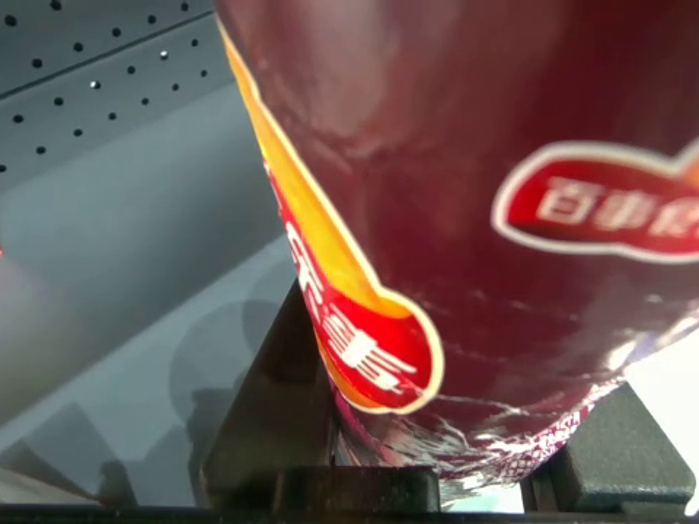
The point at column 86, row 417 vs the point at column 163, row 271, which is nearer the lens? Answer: point at column 86, row 417
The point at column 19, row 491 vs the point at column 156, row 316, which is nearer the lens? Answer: point at column 19, row 491
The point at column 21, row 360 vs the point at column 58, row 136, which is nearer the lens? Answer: point at column 21, row 360
